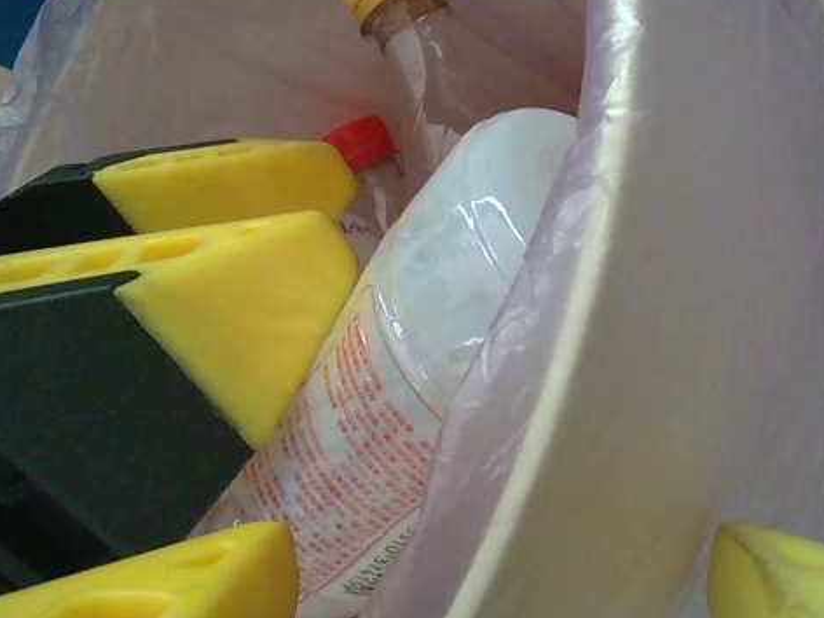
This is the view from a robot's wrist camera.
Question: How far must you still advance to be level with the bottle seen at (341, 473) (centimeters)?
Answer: 1.6

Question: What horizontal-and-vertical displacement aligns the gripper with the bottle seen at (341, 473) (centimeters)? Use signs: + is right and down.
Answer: [-2.6, -0.1]

